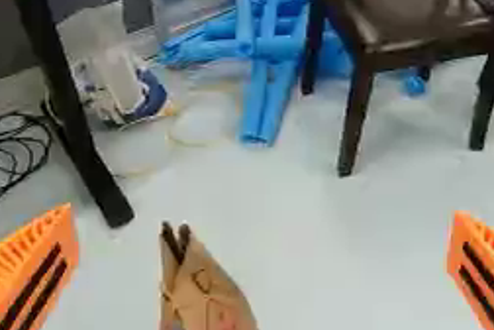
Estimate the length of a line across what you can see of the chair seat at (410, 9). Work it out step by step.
Physical size ≈ 39.4 cm
Endpoints: (330, 9), (485, 9)
Apparent size = 485 − 330 = 155 px
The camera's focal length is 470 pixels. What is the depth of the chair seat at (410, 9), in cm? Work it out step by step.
Distance = focal length × physical size / apparent size = 470 × 39.4 / 155 = 119.5 cm
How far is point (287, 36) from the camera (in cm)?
153.4
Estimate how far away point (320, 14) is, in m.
1.41
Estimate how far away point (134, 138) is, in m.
1.45
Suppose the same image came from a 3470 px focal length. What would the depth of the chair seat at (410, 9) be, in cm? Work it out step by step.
Distance = focal length × physical size / apparent size = 3470 × 39.4 / 155 = 882.1 cm
